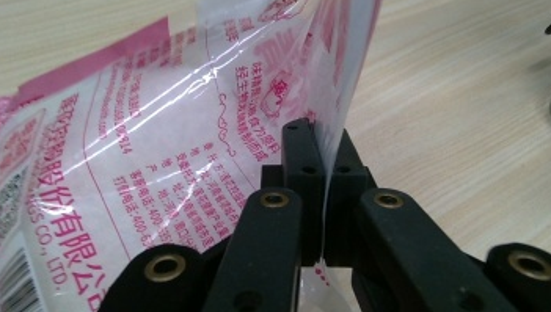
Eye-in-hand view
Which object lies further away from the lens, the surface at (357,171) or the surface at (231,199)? the surface at (231,199)
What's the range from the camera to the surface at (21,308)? 12.0 centimeters
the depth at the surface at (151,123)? 15.9 centimeters
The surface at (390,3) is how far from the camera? 22.9 centimeters
